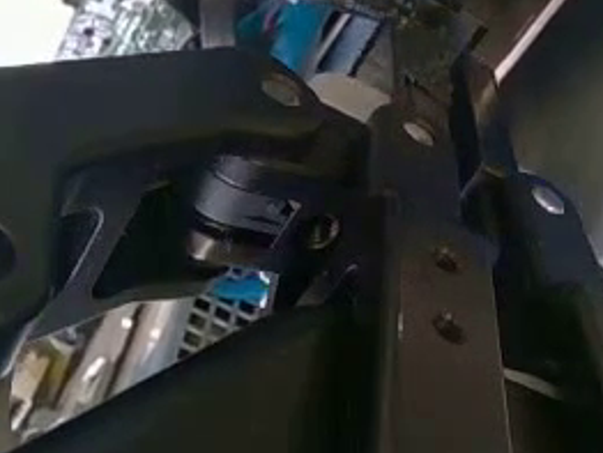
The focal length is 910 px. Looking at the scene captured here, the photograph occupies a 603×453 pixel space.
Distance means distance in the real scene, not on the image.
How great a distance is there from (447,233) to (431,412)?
2.7 cm

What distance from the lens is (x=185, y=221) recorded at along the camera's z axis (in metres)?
0.107

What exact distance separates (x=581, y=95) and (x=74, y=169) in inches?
6.85

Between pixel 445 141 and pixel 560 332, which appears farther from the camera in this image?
pixel 445 141

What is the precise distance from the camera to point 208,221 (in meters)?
0.107

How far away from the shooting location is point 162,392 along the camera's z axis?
0.250 feet

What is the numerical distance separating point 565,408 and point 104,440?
45 mm

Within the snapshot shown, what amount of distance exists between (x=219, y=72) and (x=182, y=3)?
0.667ft

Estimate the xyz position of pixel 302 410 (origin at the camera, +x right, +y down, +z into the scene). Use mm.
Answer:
(0, 15, 80)

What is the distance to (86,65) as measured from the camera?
97 millimetres

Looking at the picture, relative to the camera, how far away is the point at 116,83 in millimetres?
97

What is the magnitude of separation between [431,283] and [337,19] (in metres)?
0.129

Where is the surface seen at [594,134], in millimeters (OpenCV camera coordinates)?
(72, -22, 216)

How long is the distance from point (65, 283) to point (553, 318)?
5.2 centimetres

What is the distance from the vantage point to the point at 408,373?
77 mm

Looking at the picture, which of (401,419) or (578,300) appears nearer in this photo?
(401,419)

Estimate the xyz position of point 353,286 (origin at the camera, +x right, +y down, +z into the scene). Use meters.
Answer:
(0.005, 0.006, 0.094)

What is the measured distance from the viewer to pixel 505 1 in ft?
0.468

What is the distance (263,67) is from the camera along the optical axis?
11.2 centimetres

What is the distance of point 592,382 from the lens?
3.45 inches

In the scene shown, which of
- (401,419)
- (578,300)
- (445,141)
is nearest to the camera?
(401,419)

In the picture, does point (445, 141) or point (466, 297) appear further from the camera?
point (445, 141)

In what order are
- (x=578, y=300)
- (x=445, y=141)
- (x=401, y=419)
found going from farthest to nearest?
1. (x=445, y=141)
2. (x=578, y=300)
3. (x=401, y=419)
